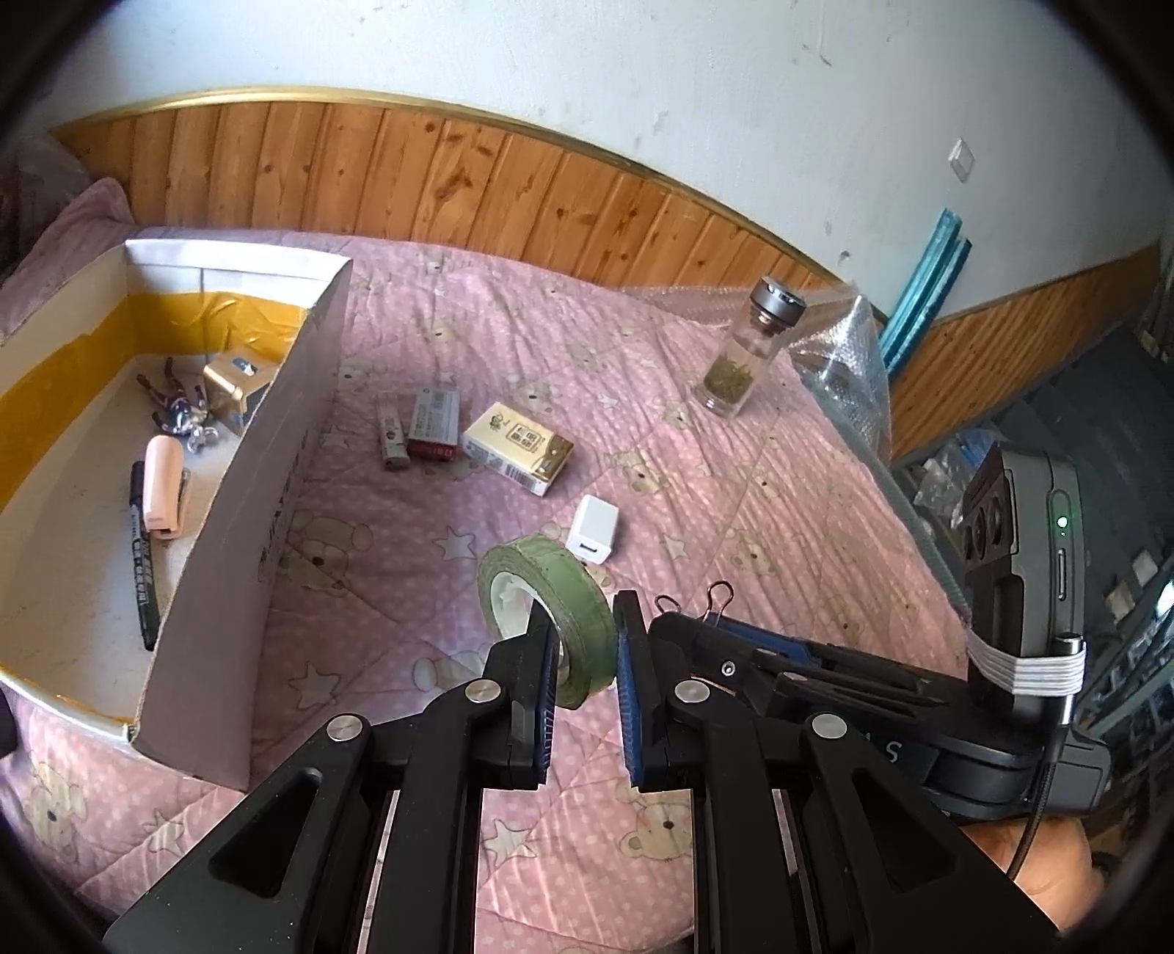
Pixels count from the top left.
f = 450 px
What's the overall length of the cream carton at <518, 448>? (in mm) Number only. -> 77
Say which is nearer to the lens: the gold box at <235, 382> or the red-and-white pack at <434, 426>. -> gold box
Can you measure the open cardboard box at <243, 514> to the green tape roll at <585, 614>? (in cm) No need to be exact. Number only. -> 14
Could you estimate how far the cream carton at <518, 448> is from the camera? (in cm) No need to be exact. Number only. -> 34
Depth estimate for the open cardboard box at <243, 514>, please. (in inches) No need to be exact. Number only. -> 5
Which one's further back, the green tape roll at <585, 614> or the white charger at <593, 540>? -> white charger
